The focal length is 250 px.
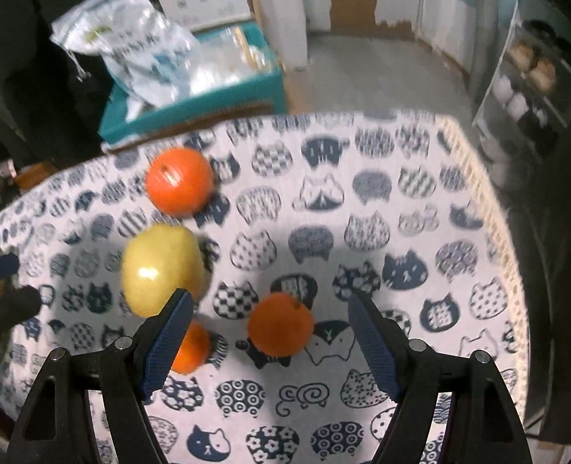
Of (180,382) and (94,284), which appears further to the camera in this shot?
(94,284)

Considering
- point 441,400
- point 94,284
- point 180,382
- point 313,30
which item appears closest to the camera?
point 441,400

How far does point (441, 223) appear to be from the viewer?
20.3 cm

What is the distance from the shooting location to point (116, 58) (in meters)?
0.30

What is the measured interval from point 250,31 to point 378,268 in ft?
1.93

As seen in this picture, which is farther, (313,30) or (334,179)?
(313,30)

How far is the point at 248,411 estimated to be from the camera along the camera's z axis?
0.16 meters

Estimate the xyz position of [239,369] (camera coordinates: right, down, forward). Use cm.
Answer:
(-3.7, 11.4, 18.3)

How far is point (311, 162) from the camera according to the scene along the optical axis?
0.24 metres

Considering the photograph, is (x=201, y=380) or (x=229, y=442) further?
(x=201, y=380)

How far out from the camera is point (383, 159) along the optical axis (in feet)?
0.77

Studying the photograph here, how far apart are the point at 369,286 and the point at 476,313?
0.353 feet

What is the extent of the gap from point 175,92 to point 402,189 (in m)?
0.43

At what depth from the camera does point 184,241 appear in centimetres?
18.2

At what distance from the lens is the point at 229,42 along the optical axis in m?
0.31

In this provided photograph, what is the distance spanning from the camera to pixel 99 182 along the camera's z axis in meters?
0.26

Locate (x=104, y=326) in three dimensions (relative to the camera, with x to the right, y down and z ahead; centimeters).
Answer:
(-18.8, 10.1, 19.8)

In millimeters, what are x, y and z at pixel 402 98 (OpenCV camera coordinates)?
(486, -540, 835)

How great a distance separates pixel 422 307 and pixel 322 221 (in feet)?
0.39

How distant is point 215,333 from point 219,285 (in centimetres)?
4.4

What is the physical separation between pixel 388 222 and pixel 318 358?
13.6 cm

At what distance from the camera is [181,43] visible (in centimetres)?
39.8

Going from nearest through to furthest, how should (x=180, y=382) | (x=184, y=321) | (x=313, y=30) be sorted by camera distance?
(x=184, y=321)
(x=180, y=382)
(x=313, y=30)
